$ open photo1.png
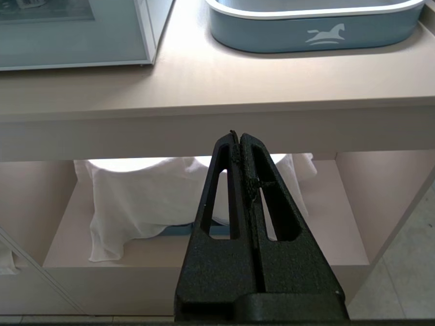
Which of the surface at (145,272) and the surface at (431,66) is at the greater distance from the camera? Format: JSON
{"estimate": "surface at (145,272)"}
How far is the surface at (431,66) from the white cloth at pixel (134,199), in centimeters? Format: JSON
{"estimate_cm": 61.0}
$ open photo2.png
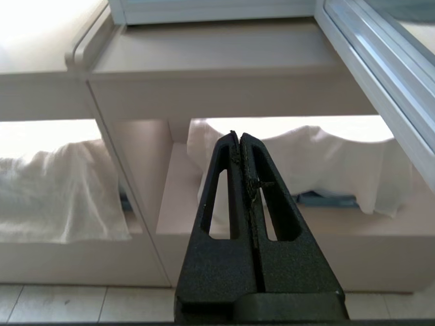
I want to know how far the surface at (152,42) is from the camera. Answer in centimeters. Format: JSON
{"estimate_cm": 52.0}
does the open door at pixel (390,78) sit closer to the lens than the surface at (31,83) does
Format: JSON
{"estimate": true}
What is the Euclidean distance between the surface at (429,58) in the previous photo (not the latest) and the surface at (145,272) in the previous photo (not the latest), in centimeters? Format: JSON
{"estimate_cm": 73.9}
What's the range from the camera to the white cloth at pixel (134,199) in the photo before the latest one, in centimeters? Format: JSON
{"estimate_cm": 72.5}
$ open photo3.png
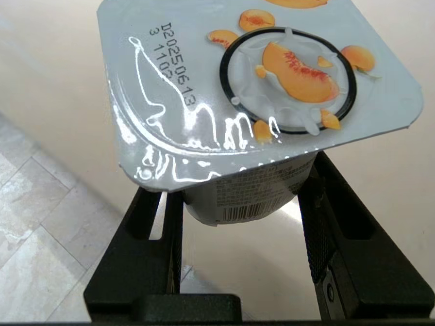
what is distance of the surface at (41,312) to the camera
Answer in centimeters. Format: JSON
{"estimate_cm": 119.1}
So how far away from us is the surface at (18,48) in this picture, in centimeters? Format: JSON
{"estimate_cm": 40.3}
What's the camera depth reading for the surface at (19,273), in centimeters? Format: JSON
{"estimate_cm": 128.3}
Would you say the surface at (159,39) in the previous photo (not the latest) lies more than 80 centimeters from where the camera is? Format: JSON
{"estimate": false}
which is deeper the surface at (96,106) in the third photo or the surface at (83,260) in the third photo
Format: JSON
{"estimate": "surface at (83,260) in the third photo"}
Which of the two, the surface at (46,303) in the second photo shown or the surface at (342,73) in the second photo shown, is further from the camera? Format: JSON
{"estimate": "surface at (46,303) in the second photo shown"}
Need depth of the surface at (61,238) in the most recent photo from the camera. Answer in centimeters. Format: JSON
{"estimate_cm": 130.6}
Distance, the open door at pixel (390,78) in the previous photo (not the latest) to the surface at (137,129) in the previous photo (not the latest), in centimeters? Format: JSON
{"estimate_cm": 52.3}
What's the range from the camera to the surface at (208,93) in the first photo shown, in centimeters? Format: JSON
{"estimate_cm": 42.2}
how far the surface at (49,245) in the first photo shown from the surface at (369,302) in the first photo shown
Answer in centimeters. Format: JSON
{"estimate_cm": 103.9}
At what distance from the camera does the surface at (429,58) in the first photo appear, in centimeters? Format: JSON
{"estimate_cm": 45.5}
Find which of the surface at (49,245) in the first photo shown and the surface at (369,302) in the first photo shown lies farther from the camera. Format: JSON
{"estimate": "surface at (369,302) in the first photo shown"}
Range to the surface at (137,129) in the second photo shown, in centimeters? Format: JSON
{"estimate_cm": 70.1}
